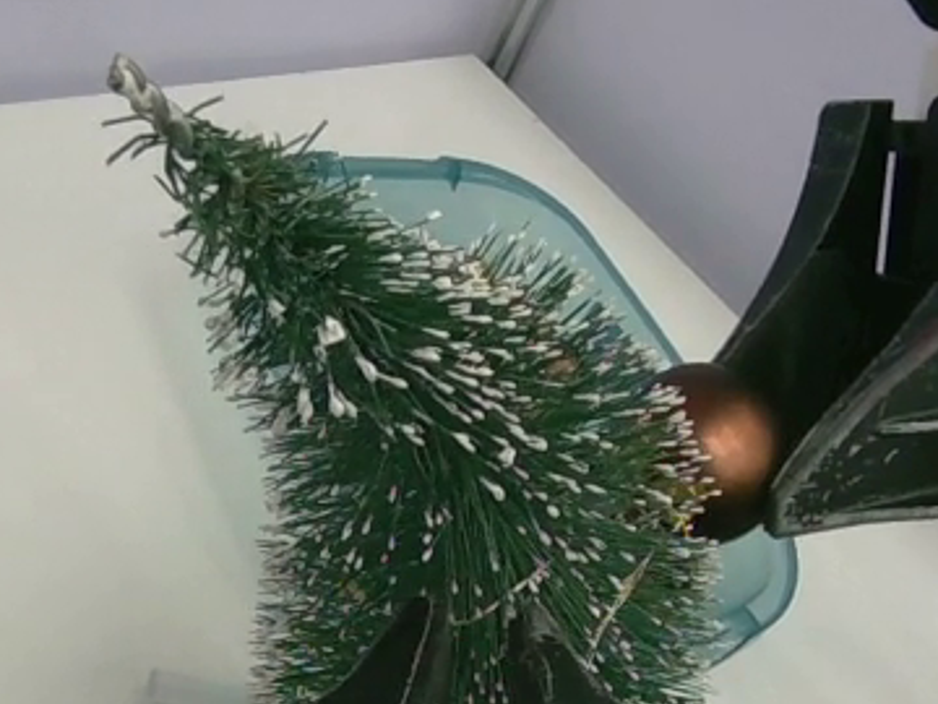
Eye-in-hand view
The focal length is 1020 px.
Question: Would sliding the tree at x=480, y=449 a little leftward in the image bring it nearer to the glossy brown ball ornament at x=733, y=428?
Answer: no

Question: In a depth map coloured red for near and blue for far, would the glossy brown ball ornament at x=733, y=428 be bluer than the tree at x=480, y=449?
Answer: yes

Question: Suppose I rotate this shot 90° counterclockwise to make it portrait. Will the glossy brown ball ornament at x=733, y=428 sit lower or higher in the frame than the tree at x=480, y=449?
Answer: higher

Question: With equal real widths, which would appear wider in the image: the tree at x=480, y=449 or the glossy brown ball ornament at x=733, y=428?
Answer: the tree

